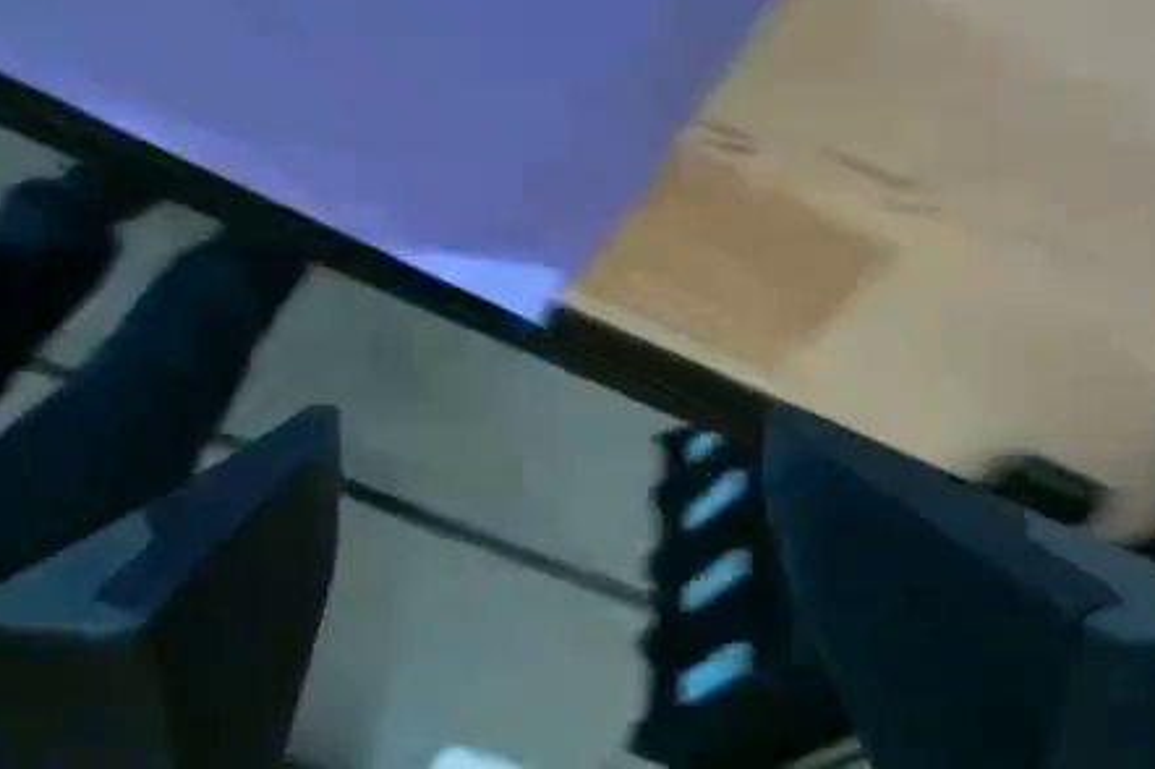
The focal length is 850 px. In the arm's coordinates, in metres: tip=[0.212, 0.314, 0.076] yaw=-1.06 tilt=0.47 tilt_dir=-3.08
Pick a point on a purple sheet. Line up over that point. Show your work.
Purple sheet: at (414, 19)
Going straight down, the gripper lands at: (630, 97)
Offset right in the picture ~ -0.044 m
Offset up in the picture ~ 0.013 m
Picture right, in the arm's axes = (cos(yaw), sin(yaw)) = (cos(-1.06), sin(-1.06)) = (0.489, -0.872)
Picture up, in the arm's axes = (-sin(yaw), cos(yaw)) = (0.872, 0.489)
Move = offset right * picture right + offset up * picture up = -0.044 * (0.489, -0.872) + 0.013 * (0.872, 0.489) = (-0.010, 0.045) m
Target = tip + move = (0.212, 0.314) + (-0.010, 0.045) = (0.202, 0.359) m
Length of the move = sqrt((-0.010)**2 + 0.045**2) = 0.046 m
Lined up to begin with (within 0.02 m)? 0.046 >= 0.02, so no
